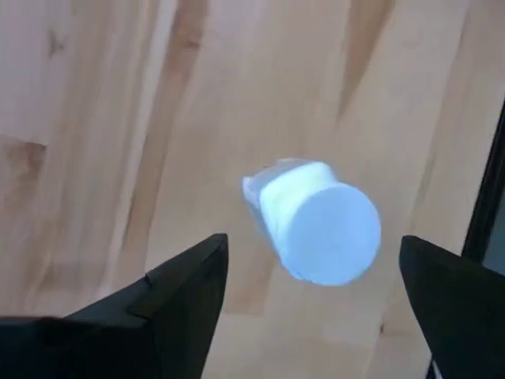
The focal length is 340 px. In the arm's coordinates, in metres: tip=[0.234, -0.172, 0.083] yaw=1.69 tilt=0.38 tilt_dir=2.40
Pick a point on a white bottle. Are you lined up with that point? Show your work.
White bottle: pixel (315, 214)
Going straight down, the gripper lands at: (294, 232)
Offset right in the picture ~ 0.008 m
Offset up in the picture ~ 0.008 m
Picture right, in the arm's axes = (cos(yaw), sin(yaw)) = (cos(1.69), sin(1.69)) = (-0.119, 0.993)
Picture up, in the arm's axes = (-sin(yaw), cos(yaw)) = (-0.993, -0.119)
Move = offset right * picture right + offset up * picture up = 0.008 * (-0.119, 0.993) + 0.008 * (-0.993, -0.119) = (-0.009, 0.007) m
New position = tip + move = (0.234, -0.172) + (-0.009, 0.007) = (0.225, -0.165) m
Distance to move = sqrt((-0.009)**2 + 0.007**2) = 0.011 m
Lined up (within 0.02 m)? 0.011 < 0.02, so yes
